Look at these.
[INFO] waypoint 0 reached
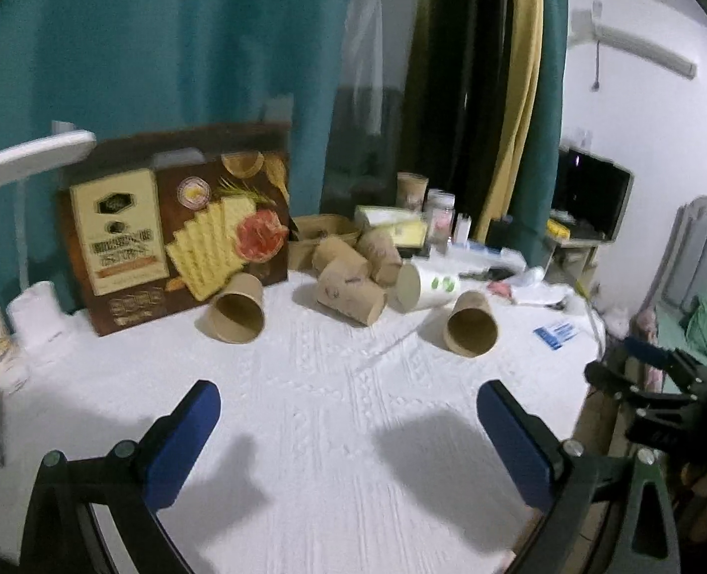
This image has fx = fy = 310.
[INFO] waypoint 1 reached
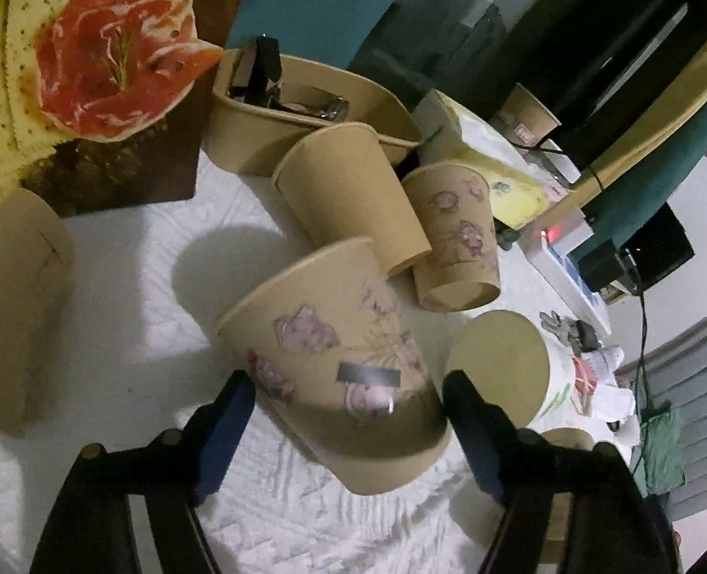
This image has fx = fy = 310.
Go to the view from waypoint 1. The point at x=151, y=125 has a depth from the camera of 11cm.
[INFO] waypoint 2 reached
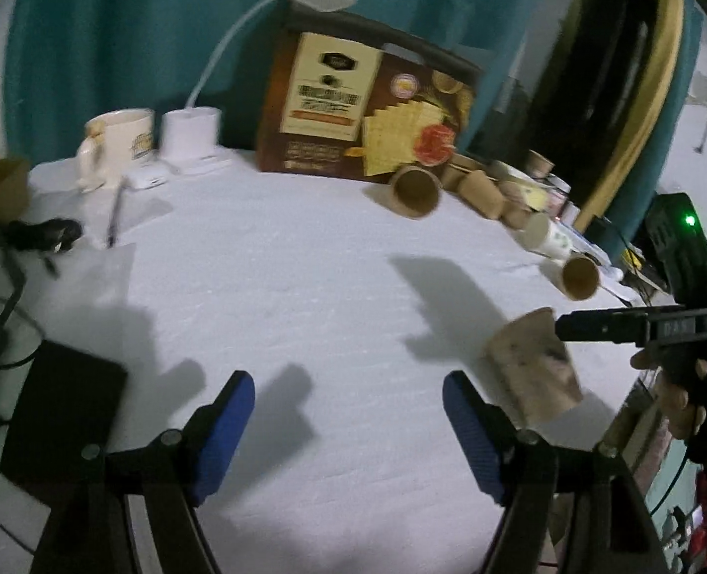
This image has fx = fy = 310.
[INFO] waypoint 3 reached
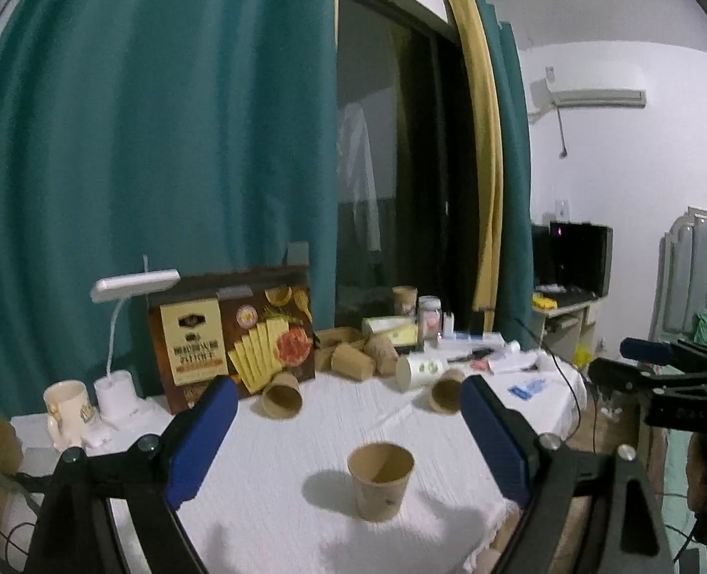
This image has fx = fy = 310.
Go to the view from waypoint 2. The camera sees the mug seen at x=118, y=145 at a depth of 26cm.
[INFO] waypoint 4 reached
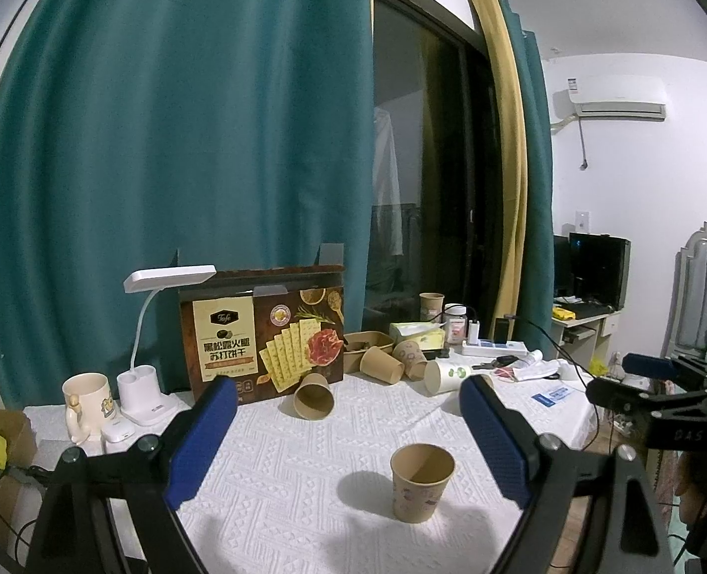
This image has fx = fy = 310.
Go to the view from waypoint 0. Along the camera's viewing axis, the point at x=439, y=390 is 33cm out.
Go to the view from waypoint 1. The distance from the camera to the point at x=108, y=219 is 13cm.
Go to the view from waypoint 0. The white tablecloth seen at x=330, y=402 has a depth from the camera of 31cm.
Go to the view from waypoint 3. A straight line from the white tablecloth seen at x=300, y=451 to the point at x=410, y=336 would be 43cm long.
